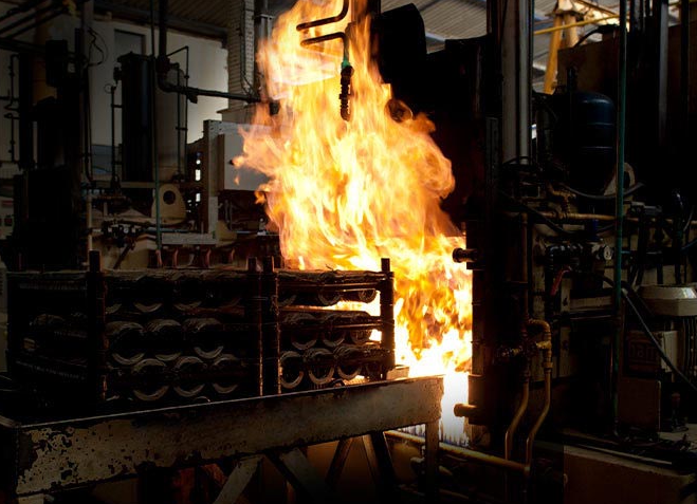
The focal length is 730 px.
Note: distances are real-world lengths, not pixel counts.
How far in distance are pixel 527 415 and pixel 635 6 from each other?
258cm

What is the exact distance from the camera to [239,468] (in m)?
2.29

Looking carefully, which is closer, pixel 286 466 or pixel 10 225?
pixel 286 466

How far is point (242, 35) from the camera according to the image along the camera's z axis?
9378 millimetres

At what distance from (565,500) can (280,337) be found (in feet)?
5.40

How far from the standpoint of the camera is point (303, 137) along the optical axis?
507cm

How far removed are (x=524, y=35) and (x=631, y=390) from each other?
74.7 inches

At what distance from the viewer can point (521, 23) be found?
3837mm

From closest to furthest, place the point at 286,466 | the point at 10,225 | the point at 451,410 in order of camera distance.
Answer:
the point at 286,466
the point at 451,410
the point at 10,225

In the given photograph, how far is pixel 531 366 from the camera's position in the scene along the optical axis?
3.42 metres

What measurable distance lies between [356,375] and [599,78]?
129 inches

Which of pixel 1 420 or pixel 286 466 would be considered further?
pixel 286 466

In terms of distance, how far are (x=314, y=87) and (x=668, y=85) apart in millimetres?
2321

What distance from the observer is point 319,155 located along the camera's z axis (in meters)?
4.88

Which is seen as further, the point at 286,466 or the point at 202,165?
the point at 202,165

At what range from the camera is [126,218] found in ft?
23.3

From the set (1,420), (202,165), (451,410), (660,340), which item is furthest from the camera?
(202,165)

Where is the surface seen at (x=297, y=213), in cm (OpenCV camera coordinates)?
(-34, -25, 483)

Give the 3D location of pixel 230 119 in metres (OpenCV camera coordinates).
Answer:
(-1.28, -1.43, 7.78)

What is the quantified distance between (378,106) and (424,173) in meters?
0.61

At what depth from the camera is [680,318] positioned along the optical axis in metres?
3.64

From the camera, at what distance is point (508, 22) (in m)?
3.84

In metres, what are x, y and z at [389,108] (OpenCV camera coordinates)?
(0.25, -0.86, 4.31)
